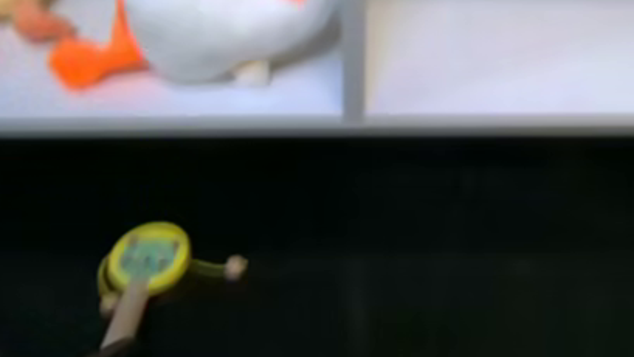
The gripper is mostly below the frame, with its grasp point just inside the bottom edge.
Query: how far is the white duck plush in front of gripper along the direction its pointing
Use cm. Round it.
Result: 21
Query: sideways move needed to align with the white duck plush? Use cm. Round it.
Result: 10 to the left
